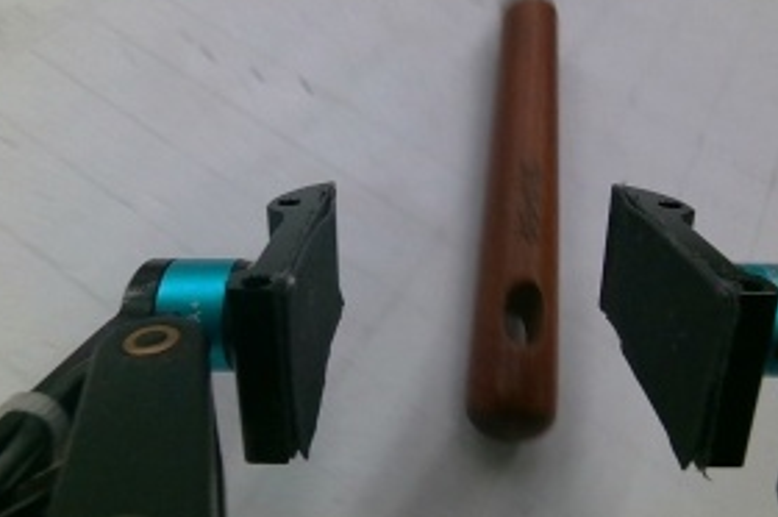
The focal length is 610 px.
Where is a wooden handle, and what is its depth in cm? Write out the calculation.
Pixel: (515, 326)
Edges: (484, 218), (557, 218)
Span in the image = 557 - 484 = 73 px
Real span ≈ 1.7 cm
Distance = focal length × real span / span in the image = 610 × 1.7 / 73 = 14.2 cm
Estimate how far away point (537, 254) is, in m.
0.138
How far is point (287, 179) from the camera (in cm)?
15.3
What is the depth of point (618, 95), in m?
0.190
